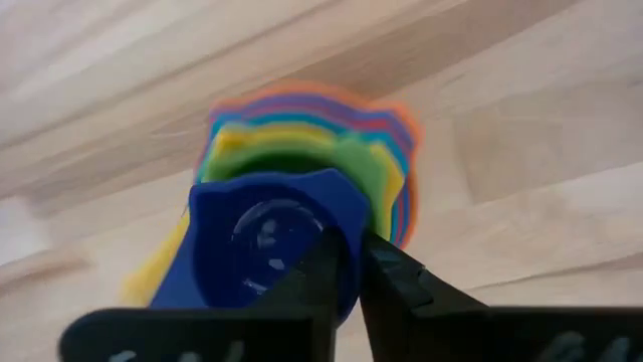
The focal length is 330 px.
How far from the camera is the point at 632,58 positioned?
0.13 metres

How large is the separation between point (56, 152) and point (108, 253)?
0.07 m

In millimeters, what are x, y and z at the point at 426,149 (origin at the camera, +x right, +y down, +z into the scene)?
(53, -17, 159)

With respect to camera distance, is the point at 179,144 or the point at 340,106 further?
the point at 179,144

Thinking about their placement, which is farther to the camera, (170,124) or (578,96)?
(170,124)

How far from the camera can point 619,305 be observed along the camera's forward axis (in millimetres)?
161

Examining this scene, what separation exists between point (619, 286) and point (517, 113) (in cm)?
10.1

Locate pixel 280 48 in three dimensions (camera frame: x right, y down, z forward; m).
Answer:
(-0.018, -0.066, 0.160)

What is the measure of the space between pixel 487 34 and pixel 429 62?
0.086ft

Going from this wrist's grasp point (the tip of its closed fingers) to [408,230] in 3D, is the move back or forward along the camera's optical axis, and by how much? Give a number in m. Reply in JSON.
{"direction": "forward", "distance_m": 0.063}

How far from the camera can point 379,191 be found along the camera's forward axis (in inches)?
4.38

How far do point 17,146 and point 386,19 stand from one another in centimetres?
24.0

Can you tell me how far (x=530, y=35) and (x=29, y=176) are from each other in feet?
0.98

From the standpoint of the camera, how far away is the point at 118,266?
22.0cm

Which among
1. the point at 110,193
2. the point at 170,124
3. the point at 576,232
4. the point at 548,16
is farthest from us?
the point at 110,193

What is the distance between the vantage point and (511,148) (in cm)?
15.1

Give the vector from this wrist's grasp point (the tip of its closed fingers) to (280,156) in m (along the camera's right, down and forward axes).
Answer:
(-0.023, -0.028, 0.003)

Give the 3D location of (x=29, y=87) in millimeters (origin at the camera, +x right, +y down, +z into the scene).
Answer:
(-175, -58, 195)

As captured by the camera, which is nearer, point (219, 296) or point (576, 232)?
point (219, 296)

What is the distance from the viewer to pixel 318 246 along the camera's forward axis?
3.47 inches

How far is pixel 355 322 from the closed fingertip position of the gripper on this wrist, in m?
0.11

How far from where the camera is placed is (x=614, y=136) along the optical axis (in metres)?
0.14

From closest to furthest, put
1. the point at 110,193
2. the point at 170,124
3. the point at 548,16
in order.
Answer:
the point at 548,16, the point at 170,124, the point at 110,193

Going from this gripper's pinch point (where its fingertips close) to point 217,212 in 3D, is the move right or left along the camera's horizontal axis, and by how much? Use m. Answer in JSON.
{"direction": "left", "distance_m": 0.044}

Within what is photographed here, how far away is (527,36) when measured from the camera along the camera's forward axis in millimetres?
138

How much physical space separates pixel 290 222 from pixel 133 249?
15.3cm

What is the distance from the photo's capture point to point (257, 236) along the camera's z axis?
0.12 meters
